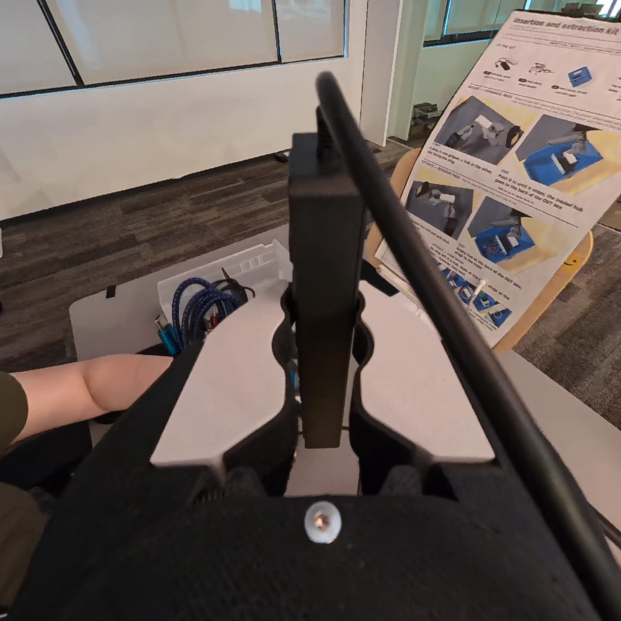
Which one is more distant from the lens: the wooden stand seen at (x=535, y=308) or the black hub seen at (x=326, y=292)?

The wooden stand sits farther back.

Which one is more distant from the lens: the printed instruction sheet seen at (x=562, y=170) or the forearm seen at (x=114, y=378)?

The forearm sits farther back.

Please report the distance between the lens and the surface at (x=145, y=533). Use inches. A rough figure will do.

Roughly 2 in.

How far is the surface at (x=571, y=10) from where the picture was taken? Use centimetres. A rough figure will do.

Somewhere near 402 cm.

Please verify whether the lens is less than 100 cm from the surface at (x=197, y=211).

no

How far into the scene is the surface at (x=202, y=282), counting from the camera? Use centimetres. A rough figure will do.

Depth: 52 cm.

